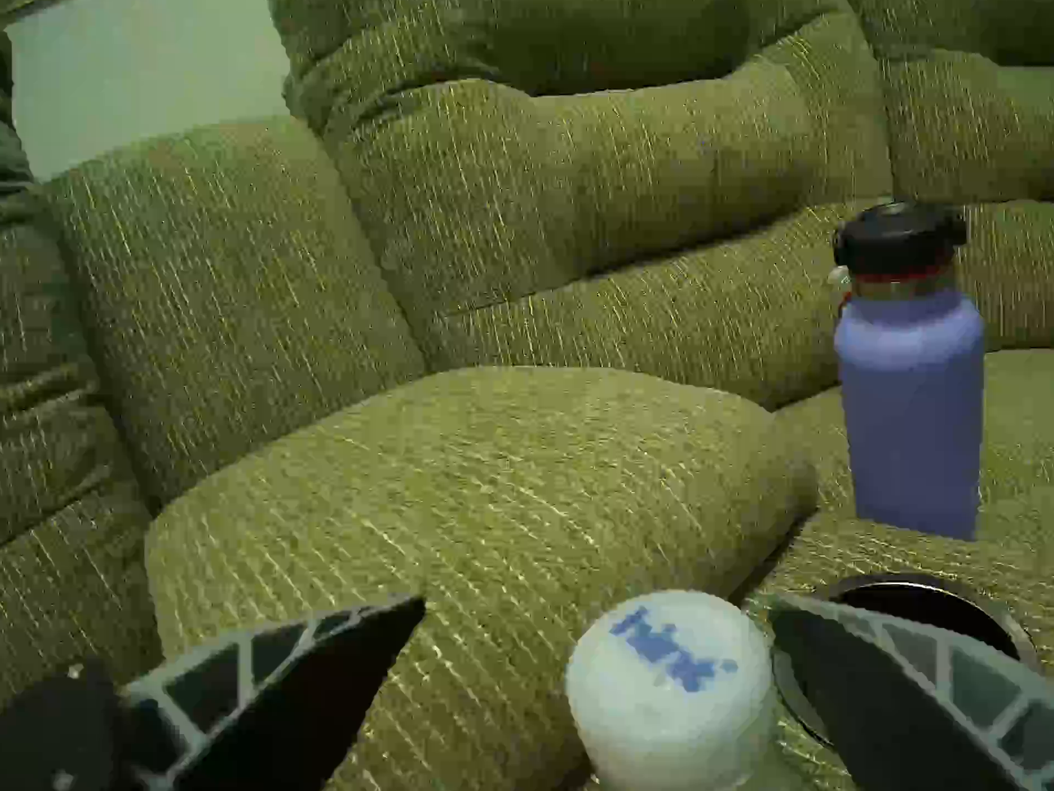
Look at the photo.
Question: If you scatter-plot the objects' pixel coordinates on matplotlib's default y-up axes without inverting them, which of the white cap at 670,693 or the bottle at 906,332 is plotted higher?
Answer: The white cap

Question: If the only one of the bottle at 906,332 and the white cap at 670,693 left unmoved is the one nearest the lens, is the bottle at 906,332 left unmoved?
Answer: No

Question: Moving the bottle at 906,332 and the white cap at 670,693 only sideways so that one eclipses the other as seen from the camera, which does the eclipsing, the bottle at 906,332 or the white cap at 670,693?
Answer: The white cap

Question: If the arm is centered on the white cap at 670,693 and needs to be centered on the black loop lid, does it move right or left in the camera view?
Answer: Right

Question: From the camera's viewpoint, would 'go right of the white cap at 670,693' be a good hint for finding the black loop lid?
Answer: Yes

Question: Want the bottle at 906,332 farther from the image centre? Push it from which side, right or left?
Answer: Left

